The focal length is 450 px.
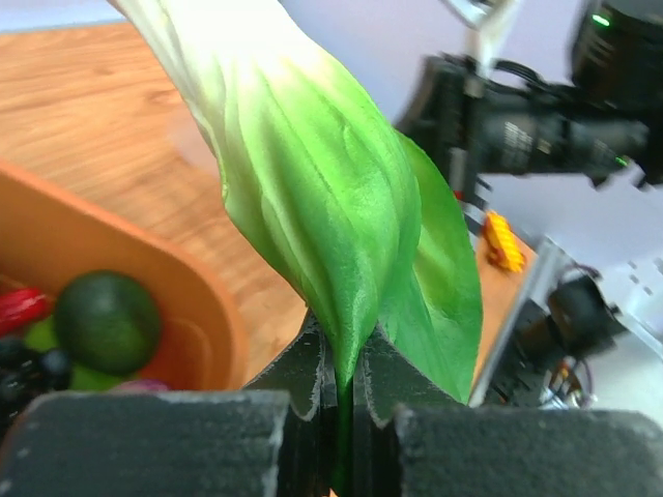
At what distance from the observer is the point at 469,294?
0.166 meters

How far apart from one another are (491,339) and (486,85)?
0.427 meters

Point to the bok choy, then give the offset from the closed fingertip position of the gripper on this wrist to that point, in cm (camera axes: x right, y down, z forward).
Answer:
(315, 187), offset (-0.8, -3.3, -4.3)

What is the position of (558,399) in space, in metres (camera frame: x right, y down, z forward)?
(0.305, 0.202, 0.582)

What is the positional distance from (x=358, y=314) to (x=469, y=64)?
0.226m

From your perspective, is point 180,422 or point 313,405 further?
point 313,405

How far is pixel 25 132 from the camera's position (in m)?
0.485

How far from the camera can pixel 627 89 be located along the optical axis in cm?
24.7

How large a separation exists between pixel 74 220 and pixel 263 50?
8.05 inches

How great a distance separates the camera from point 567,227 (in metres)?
0.813

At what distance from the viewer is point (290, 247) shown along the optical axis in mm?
109

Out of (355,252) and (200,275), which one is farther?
(200,275)

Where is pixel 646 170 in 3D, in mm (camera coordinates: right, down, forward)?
(215, -53, 294)

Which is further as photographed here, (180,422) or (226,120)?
(226,120)

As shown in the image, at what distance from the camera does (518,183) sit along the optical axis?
825mm

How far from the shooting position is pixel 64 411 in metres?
0.034

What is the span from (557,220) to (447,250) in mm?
757

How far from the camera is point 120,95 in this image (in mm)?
579
